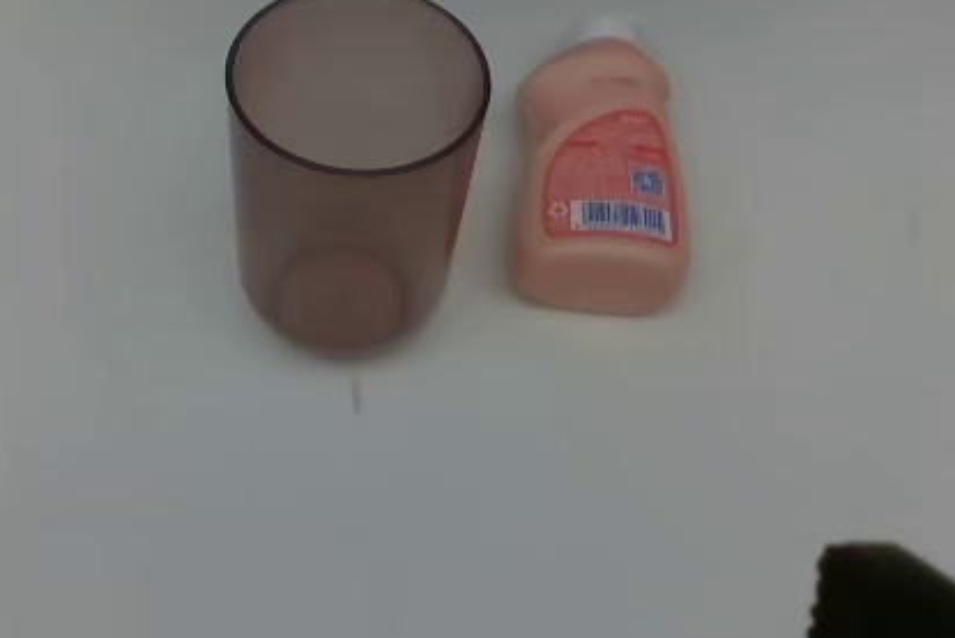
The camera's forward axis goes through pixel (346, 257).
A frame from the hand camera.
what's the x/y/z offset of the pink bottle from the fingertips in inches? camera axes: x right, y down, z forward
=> (2.9, -1.4, 11.5)
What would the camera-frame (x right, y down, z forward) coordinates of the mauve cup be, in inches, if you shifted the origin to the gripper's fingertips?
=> (0.0, -3.0, 9.9)
